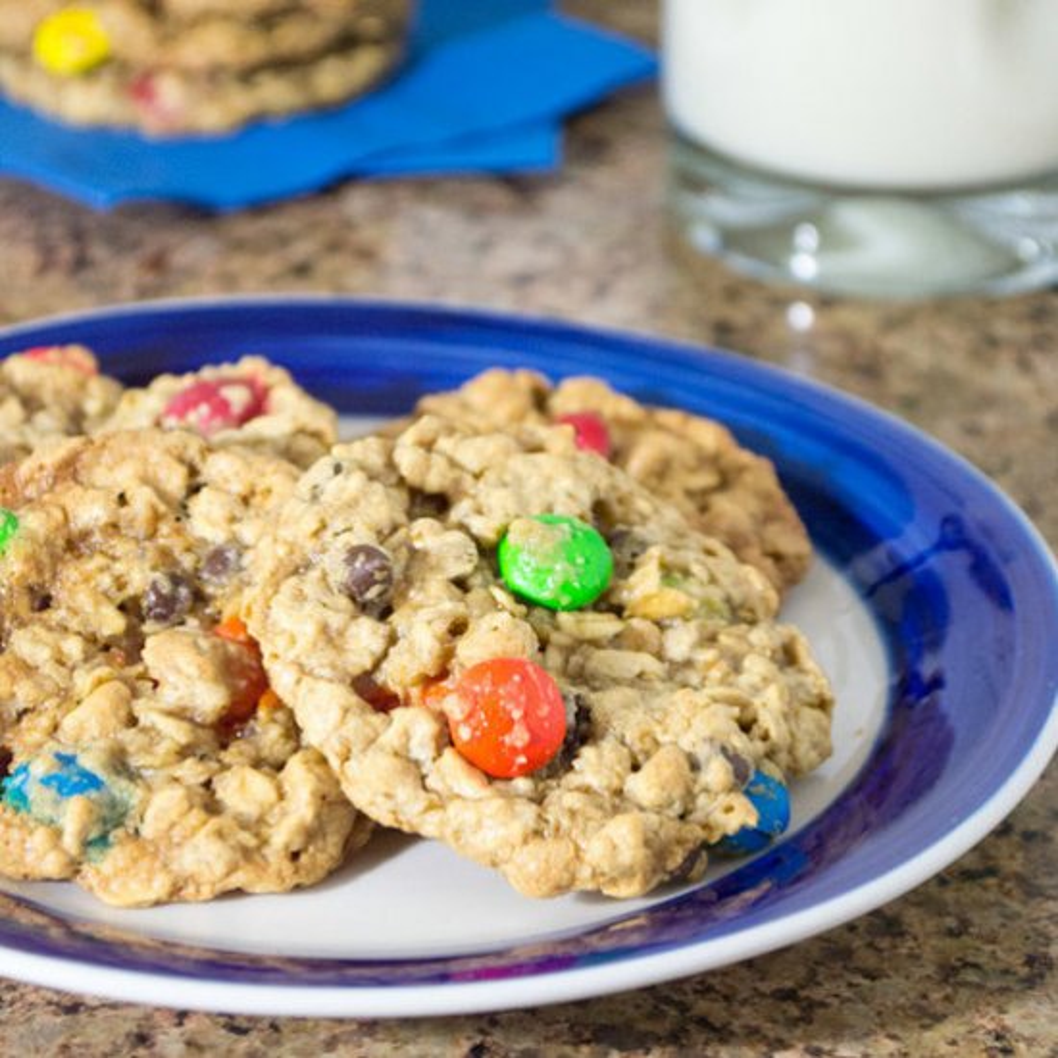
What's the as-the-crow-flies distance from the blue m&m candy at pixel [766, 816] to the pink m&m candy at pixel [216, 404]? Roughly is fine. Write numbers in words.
ten centimetres

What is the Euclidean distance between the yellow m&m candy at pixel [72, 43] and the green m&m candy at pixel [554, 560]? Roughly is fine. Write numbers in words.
twenty-four centimetres

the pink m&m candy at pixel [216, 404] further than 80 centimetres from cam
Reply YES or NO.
NO

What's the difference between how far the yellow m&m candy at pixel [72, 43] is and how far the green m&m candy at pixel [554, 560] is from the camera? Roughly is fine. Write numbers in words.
twenty-one centimetres

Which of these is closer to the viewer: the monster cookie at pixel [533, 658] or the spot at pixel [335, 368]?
the monster cookie at pixel [533, 658]

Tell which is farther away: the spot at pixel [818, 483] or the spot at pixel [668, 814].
the spot at pixel [818, 483]

